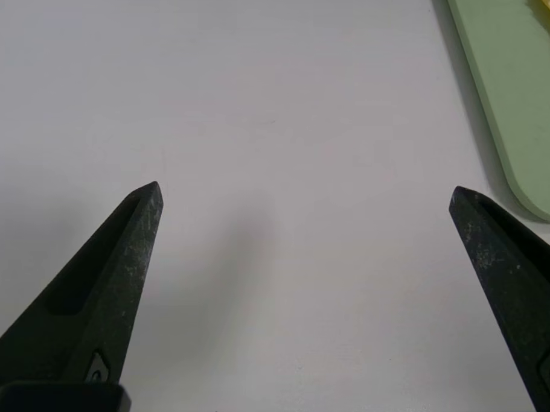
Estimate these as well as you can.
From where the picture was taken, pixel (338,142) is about 25.6 centimeters away.
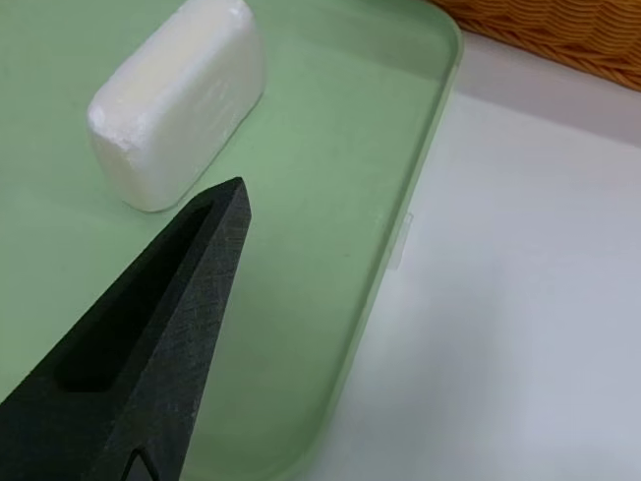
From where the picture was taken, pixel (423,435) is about 24.7 centimeters away.
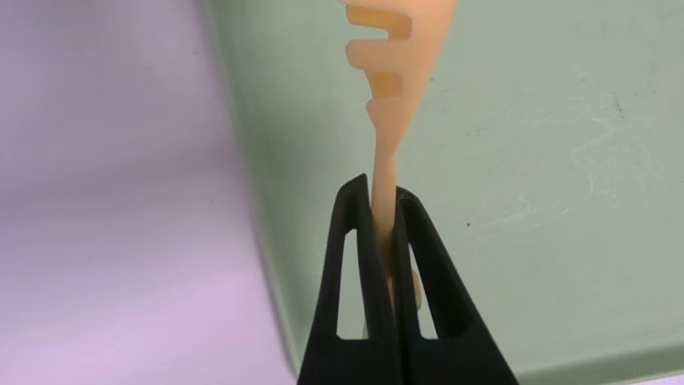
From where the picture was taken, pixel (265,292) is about 20.8 centimeters away.
